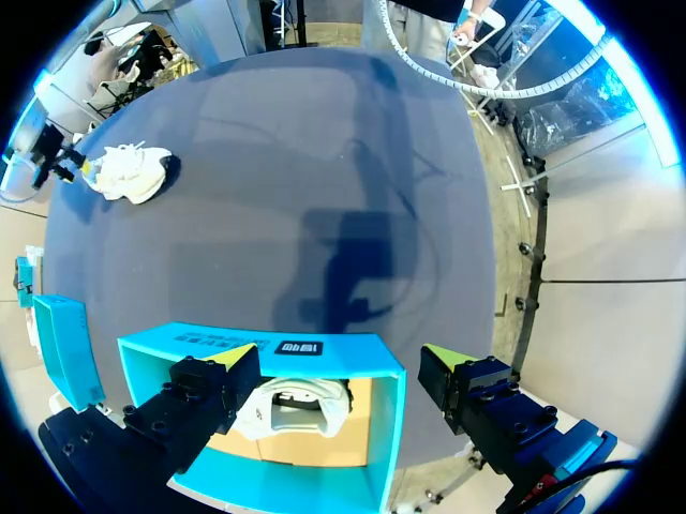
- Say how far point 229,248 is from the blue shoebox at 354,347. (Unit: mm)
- approximately 243mm
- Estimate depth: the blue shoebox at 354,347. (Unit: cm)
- approximately 27.0cm
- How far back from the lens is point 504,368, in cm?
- approximately 6.3cm
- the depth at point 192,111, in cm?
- approximately 34.6cm
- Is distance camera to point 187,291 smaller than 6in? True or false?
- false
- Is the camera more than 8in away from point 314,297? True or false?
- true
